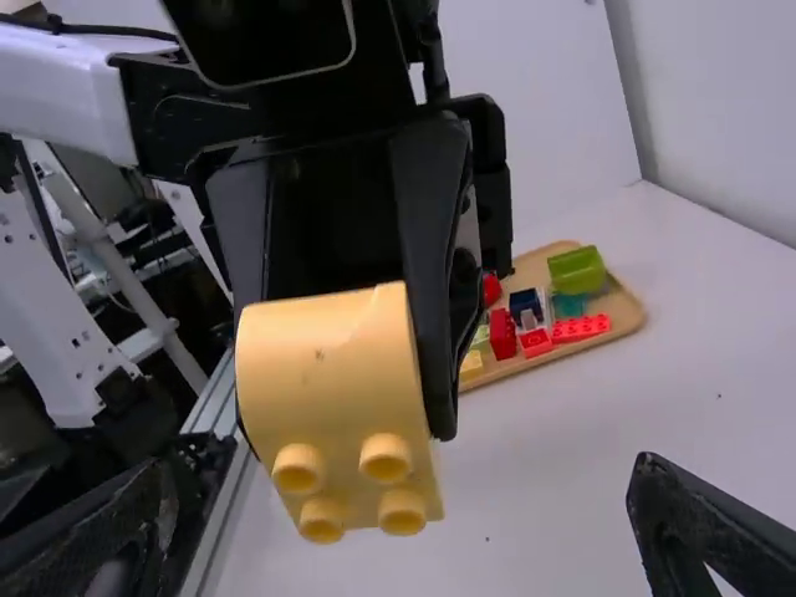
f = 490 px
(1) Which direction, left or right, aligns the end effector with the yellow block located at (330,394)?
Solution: left
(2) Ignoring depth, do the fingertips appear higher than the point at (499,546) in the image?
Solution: yes
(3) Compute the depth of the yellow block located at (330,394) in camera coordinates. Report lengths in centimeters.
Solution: 8.4
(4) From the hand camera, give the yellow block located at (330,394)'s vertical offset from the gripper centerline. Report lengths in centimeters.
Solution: up by 2.2
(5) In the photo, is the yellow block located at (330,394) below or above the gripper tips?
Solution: above
